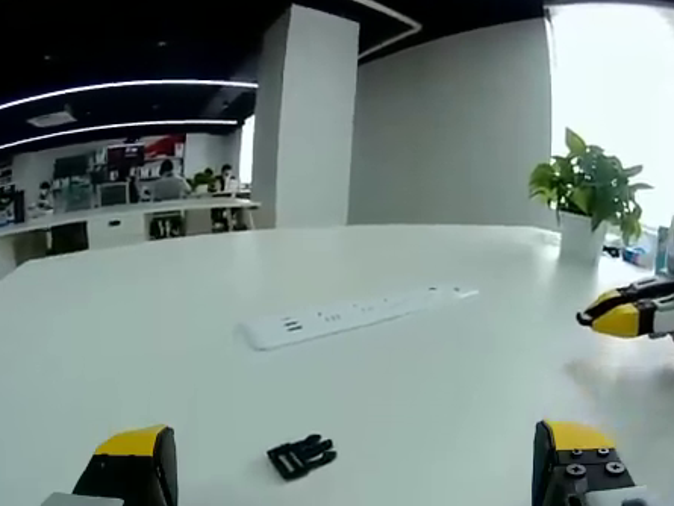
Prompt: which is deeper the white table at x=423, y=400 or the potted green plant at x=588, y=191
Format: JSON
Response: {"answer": "potted green plant"}

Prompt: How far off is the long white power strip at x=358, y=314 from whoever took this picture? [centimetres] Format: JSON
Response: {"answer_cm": 31.5}

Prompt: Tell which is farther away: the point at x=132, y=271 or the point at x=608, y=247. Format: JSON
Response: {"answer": "point at x=608, y=247"}

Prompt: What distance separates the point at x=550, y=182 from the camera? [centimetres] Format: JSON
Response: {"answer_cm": 75.7}

